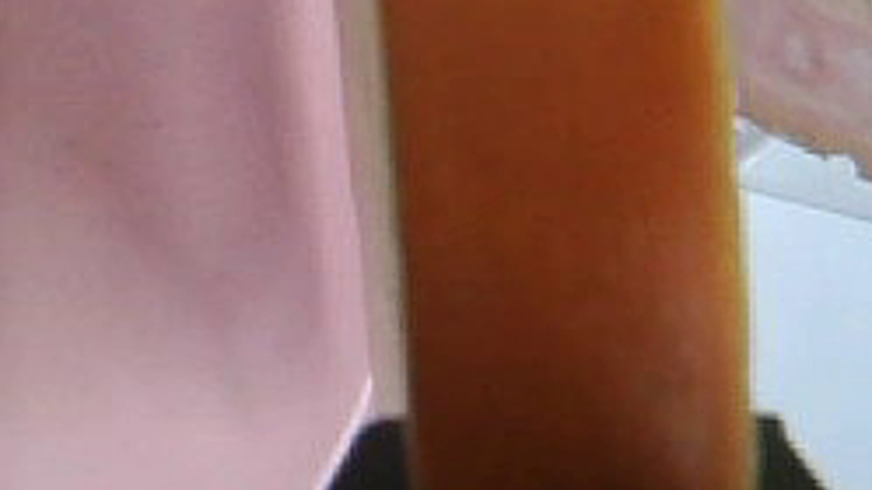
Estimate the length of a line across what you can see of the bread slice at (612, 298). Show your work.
True size ≈ 1.7 cm
Edge pixels: (402, 321), (740, 285)
Apparent size = √((740 - 402)² + (321 - 285)²) = 340 px
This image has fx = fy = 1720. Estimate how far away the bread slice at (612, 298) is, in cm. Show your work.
Distance from the camera = focal length · true size / apparent size = 1720 · 1.7 / 340 = 8.6 cm
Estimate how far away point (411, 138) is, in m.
0.08
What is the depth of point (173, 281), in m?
0.23
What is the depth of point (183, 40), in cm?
22.9
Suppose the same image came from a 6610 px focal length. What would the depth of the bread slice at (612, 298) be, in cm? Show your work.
Distance from the camera = focal length · true size / apparent size = 6610 · 1.7 / 340 = 33.0 cm
